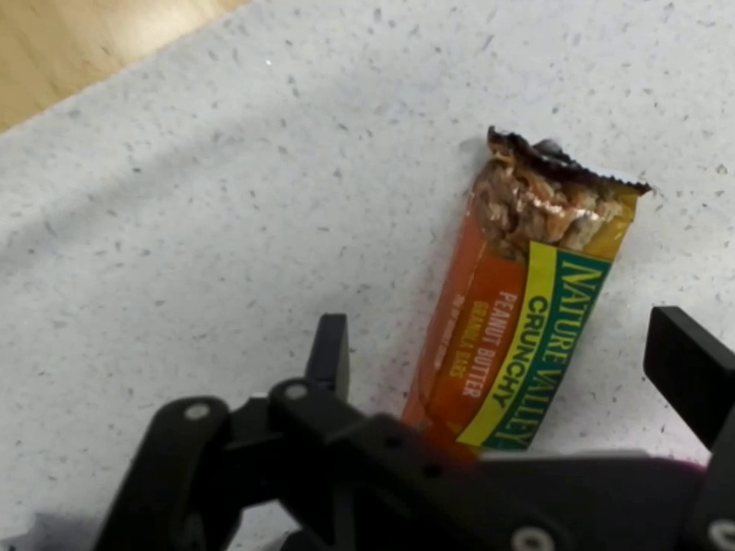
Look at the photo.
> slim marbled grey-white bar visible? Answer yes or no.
no
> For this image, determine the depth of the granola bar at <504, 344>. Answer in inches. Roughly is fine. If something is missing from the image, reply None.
6 inches
